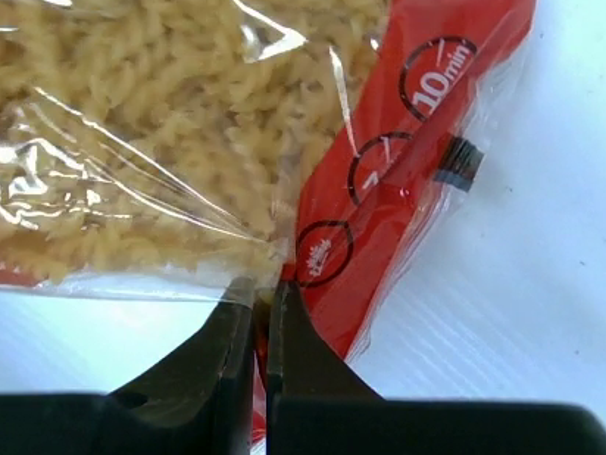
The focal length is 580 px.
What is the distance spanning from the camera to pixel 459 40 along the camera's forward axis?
0.468 ft

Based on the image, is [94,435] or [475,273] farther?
[475,273]

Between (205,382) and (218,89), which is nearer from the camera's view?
(205,382)

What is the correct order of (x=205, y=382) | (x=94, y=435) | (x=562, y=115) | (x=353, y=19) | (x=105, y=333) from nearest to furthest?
1. (x=94, y=435)
2. (x=205, y=382)
3. (x=353, y=19)
4. (x=562, y=115)
5. (x=105, y=333)

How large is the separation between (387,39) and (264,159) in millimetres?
43

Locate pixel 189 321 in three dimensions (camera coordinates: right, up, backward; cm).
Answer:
(-4.3, -3.5, -21.7)

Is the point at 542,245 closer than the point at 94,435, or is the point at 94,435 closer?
the point at 94,435

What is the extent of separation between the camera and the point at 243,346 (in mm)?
98

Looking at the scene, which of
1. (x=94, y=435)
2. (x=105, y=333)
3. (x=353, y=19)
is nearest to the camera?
(x=94, y=435)

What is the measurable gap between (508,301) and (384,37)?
0.360 ft

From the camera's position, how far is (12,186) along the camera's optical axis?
0.491 feet

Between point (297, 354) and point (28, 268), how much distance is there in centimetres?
9.3

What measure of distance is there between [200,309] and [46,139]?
0.296ft

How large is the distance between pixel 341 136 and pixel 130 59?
5.9 cm

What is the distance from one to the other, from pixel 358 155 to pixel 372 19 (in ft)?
0.110

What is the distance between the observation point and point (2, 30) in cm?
14.8

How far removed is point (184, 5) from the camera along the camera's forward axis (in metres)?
0.148

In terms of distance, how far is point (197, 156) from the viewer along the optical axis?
0.148 metres

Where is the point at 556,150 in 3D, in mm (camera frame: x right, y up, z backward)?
(84, 25, -192)

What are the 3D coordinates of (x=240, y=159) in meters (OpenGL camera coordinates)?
(-0.016, 0.017, -0.147)

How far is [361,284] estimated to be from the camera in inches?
5.91

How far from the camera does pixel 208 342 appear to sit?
9.8 centimetres

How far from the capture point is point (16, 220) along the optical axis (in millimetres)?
149
